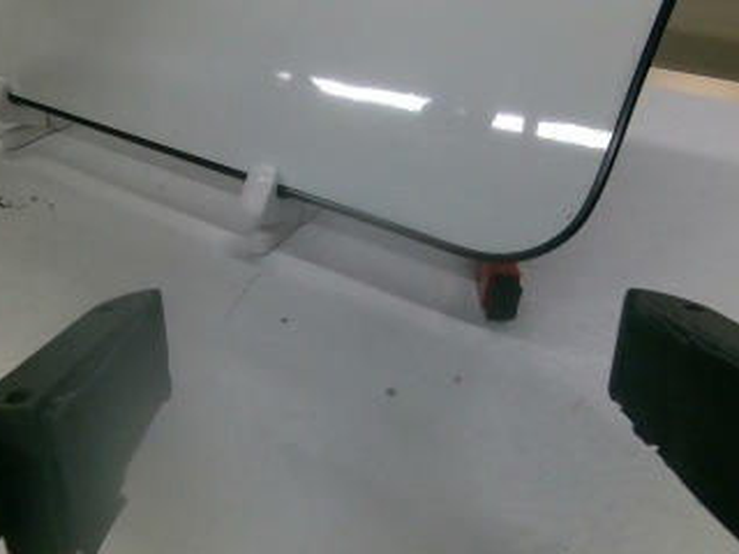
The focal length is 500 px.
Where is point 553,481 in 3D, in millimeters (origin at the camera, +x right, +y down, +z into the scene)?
(50, 56, 139)

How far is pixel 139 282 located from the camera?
188 mm

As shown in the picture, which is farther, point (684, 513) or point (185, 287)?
point (185, 287)

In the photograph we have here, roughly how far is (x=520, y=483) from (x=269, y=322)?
0.10 meters

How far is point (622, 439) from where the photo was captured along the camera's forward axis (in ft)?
0.49

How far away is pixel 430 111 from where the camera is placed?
6.74 inches

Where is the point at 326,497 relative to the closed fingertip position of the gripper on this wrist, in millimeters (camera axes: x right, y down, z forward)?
(-14, 52, 20)

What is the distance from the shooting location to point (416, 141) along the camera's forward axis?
17.3 centimetres

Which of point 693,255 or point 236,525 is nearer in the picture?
point 236,525

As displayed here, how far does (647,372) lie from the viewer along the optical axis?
0.09 metres

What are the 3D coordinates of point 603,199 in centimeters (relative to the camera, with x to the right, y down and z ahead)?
(10.9, -3.6, 24.0)

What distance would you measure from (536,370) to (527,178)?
0.203ft

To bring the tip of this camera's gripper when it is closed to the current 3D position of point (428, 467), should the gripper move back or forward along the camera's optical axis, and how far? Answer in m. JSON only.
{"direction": "forward", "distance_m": 0.028}

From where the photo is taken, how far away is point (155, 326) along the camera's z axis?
85 mm

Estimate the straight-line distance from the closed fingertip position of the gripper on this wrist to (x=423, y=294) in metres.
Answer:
0.08

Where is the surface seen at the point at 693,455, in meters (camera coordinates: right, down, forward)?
(0.050, 0.028, 0.080)

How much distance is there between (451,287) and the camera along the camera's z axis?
0.632 feet

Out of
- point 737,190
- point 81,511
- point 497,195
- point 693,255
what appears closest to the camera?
point 81,511

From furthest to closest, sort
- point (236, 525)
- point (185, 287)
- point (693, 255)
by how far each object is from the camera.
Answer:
point (693, 255) → point (185, 287) → point (236, 525)

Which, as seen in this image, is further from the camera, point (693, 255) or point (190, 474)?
point (693, 255)

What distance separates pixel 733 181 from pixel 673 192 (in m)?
0.04

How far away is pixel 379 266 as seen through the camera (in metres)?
0.20

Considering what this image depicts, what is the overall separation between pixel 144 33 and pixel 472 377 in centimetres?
19.7

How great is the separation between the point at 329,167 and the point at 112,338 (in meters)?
0.12

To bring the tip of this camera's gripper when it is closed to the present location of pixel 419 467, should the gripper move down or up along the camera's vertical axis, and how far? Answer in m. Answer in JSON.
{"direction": "down", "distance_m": 0.047}

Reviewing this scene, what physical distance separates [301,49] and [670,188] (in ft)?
0.61

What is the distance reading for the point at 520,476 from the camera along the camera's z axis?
5.51 inches
